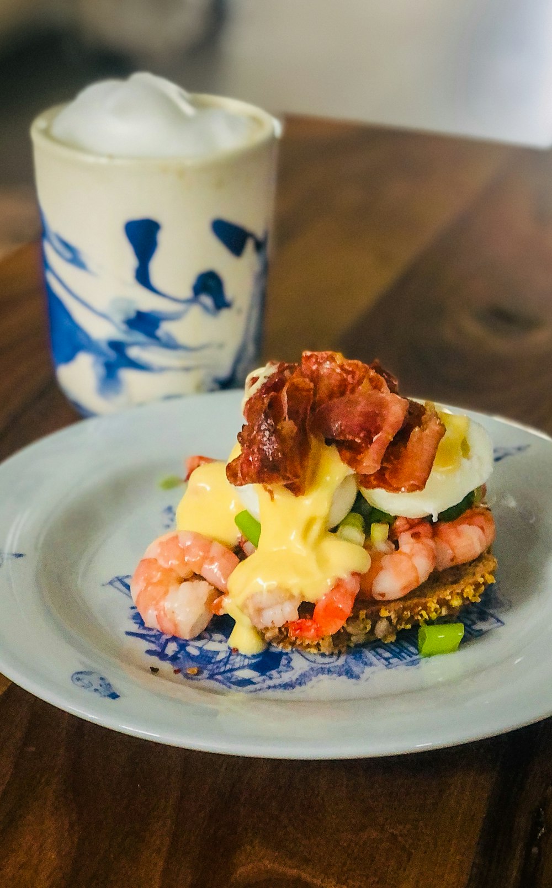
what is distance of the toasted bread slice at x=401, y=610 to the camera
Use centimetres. 46.4
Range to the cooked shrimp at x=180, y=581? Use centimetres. 46.3
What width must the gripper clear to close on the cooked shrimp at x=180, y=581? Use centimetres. 3.5
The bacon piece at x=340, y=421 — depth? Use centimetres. 45.4
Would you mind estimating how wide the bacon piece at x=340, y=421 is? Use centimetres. 6.3
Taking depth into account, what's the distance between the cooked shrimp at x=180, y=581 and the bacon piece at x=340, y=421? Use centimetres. 7.5
